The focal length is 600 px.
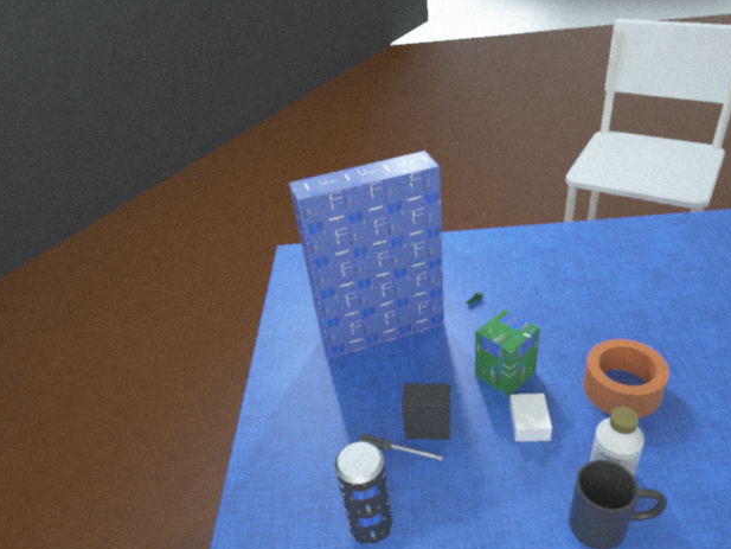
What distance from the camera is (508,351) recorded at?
80.0 cm

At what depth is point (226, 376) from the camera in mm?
2038

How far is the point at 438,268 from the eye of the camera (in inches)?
36.16

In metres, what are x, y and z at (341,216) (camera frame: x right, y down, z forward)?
(-0.032, -0.079, 0.815)

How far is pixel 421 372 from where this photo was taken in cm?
90.8

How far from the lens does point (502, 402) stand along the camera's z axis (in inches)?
33.22

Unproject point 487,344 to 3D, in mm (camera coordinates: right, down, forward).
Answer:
(172, 98, 830)

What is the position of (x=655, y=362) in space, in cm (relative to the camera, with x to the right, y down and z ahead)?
(40.4, 12.2, 80.9)

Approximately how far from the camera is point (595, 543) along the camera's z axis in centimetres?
65.1

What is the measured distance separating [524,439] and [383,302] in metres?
0.29

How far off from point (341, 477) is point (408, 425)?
0.619 ft

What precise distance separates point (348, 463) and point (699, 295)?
0.70 meters

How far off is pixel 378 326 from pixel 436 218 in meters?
0.20

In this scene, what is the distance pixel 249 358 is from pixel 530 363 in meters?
1.41

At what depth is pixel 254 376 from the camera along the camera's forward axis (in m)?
0.94

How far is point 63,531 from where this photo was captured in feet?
5.34

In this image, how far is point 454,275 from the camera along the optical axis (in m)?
1.09
